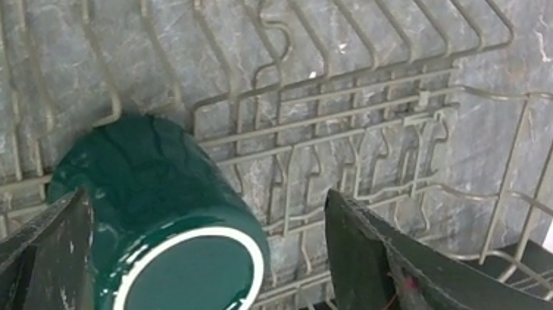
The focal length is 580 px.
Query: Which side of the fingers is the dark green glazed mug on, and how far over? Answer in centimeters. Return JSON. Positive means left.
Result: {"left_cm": 1.2}
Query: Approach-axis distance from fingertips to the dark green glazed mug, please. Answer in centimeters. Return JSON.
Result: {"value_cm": 3.0}
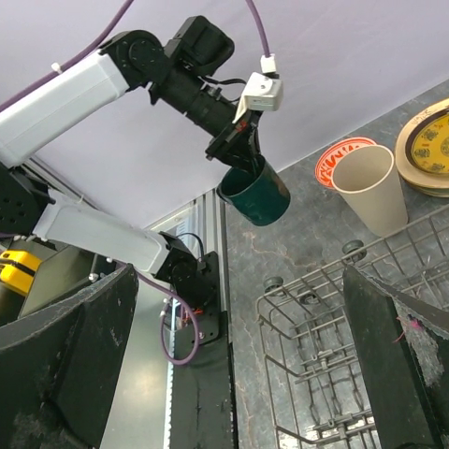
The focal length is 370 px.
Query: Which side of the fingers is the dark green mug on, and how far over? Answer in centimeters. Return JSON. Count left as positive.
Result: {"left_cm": -2.6}
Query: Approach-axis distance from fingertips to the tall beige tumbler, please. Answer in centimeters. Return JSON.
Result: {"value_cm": 32.8}
